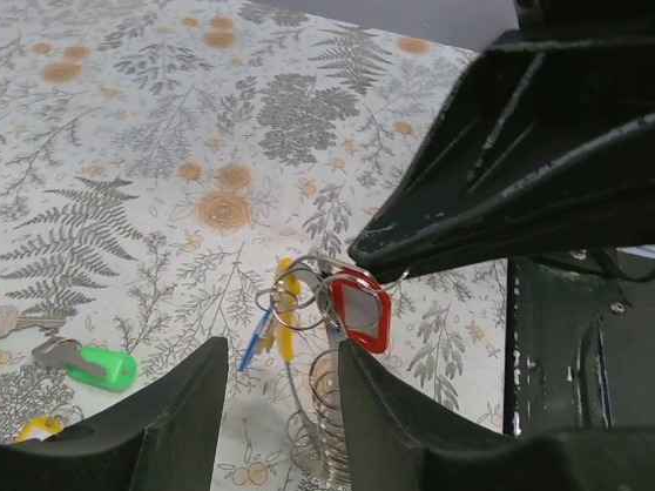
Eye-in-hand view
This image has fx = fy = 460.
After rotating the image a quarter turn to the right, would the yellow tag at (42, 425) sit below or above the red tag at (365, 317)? Above.
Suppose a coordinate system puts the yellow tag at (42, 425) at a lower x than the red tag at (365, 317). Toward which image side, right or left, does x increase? Right.
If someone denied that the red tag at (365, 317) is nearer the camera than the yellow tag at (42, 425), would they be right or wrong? Wrong.
